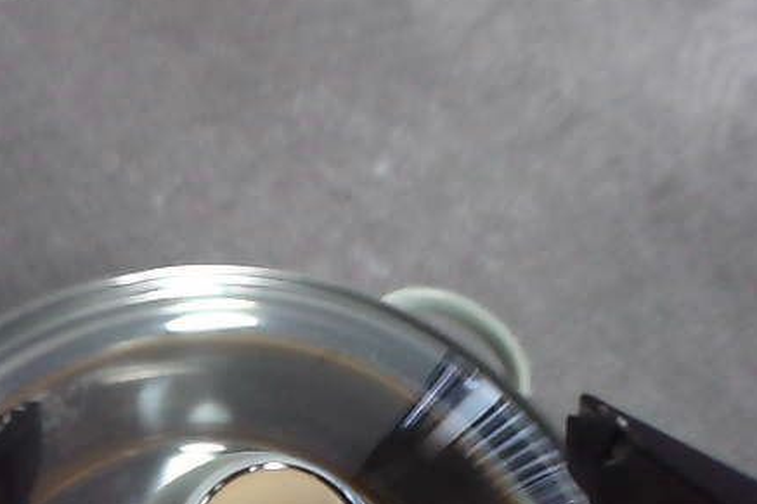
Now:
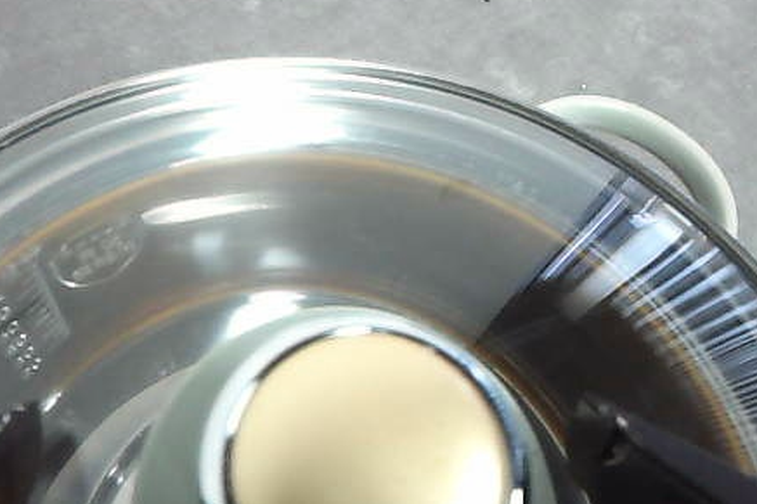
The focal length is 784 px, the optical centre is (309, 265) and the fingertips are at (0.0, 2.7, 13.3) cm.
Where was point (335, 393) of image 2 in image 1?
out of view
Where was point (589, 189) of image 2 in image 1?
[430, 361]
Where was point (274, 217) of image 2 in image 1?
[198, 383]
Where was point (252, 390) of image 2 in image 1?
[205, 502]
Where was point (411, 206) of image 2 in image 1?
[299, 373]
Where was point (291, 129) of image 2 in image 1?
[211, 317]
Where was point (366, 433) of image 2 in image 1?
out of view
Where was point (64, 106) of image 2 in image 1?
[44, 301]
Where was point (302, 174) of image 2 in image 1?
[218, 350]
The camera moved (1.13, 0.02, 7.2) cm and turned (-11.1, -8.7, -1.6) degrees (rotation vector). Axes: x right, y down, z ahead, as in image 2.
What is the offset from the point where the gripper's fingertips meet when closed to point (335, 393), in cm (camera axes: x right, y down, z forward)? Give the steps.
Match in image 1: out of view, so can't triangulate
Depth: about 11.7 cm
Right of the camera = (x - centre x) * depth / focal length = (335 - 309) * 11.7 / 784 = 0.4 cm
Down from the camera = (y - centre y) * depth / focal length = (393 - 265) * 11.7 / 784 = 1.9 cm
Offset = (right, down, depth) - fingertips = (0.4, 1.9, 11.7) - (0.0, 2.7, 13.3) = (0.4, -0.8, -1.6) cm
Between the fingers? maybe
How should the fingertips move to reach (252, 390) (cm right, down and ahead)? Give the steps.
Match in image 1: (205, 502)
Lens distortion: small
With the camera's turn undone = (205, 502) rotated by (11.1, 8.7, 1.6) degrees = (322, 341)
Disparity in x = 322 - 252 = 70 px
Pixels from centre = 322 - 309 = 13 px
Depth = (focal length * move right - pixels from centre * move ahead) / disparity = (784 * 1.13 - 13 * 7.2) / 70 = (885.92 - 93.6) / 70 = 792.32 / 70 = 11.3 cm
Right of the camera = (x - centre x) * depth / focal length = (252 - 309) * 11.3 / 784 = -0.8 cm
Down from the camera = (y - centre y) * depth / focal length = (390 - 265) * 11.3 / 784 = 1.8 cm
Offset = (right, down, depth) - fingertips = (-0.8, 1.8, 11.3) - (0.0, 2.7, 13.3) = (-0.8, -0.9, -2.0) cm
Between the fingers? maybe
